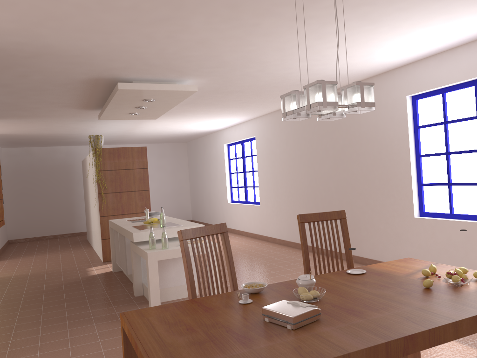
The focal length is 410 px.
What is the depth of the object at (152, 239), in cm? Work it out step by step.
Edges: (151, 226), (152, 249)
Actual size ~ 23.7 cm
Size in the image = sqrt((152 - 151)**2 + (249 - 226)**2) = 23 px
Distance = focal length * actual size / size in the image = 410 * 23.7 / 23 = 422.5 cm
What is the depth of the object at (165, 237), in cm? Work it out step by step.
Edges: (164, 226), (165, 249)
Actual size ~ 23.0 cm
Size in the image = sqrt((165 - 164)**2 + (249 - 226)**2) = 23 px
Distance = focal length * actual size / size in the image = 410 * 23.0 / 23 = 410.0 cm
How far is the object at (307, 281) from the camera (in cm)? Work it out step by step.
Edges: (296, 280), (315, 280)
Actual size ~ 9.6 cm
Size in the image = 315 - 296 = 19 px
Distance = focal length * actual size / size in the image = 410 * 9.6 / 19 = 207.2 cm
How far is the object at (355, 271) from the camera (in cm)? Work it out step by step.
Edges: (346, 271), (366, 271)
Actual size ~ 11.3 cm
Size in the image = 366 - 346 = 20 px
Distance = focal length * actual size / size in the image = 410 * 11.3 / 20 = 231.7 cm
